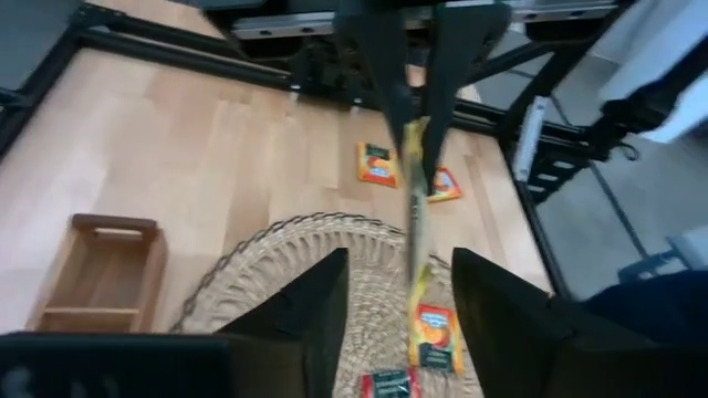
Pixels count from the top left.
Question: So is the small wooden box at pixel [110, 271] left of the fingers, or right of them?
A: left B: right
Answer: A

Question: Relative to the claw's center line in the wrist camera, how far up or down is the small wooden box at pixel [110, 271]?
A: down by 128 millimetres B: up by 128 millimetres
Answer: A

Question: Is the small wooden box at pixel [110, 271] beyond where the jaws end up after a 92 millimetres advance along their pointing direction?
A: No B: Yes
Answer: B

